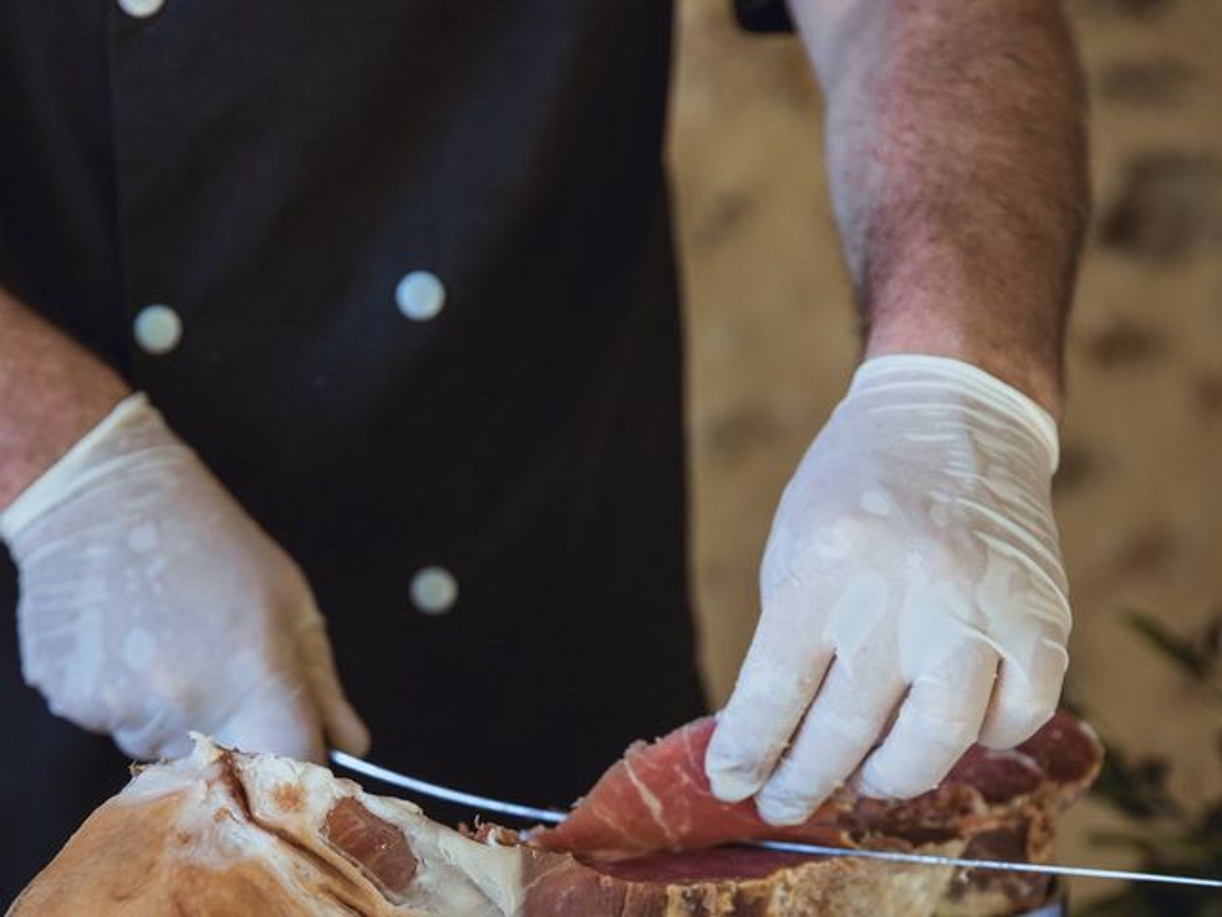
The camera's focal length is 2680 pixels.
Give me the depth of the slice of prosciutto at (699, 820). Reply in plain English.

It's about 89.9cm away.

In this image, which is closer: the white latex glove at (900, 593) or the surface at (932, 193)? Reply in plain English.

the white latex glove at (900, 593)

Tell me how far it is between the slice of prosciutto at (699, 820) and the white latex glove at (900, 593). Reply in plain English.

About 10.7cm, straight-line.

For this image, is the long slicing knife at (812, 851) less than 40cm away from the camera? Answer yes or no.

No

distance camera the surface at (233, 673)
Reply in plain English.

Close to 92.4cm.

